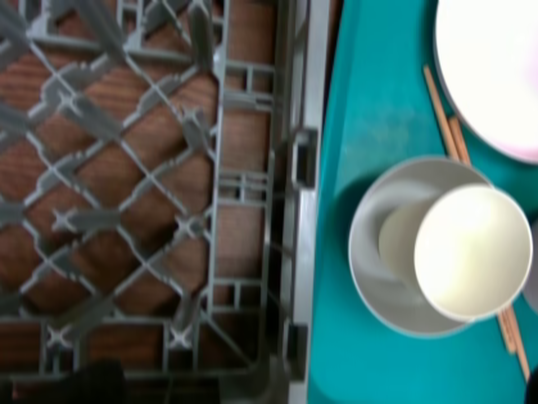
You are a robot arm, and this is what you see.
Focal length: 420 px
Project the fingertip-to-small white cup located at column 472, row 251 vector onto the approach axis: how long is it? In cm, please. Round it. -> Around 14 cm
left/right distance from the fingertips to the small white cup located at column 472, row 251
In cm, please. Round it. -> Right 8 cm
